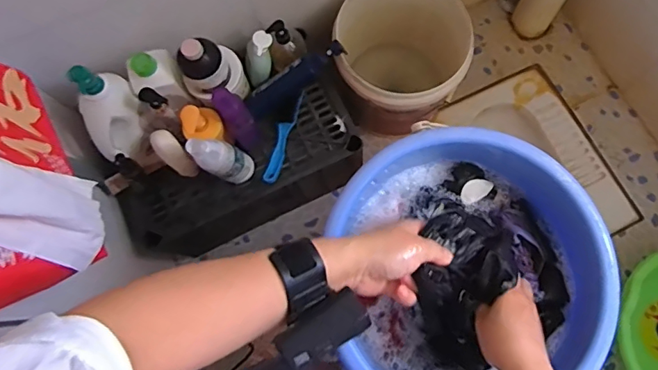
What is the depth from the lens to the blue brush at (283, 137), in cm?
110.1
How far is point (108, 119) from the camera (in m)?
0.870
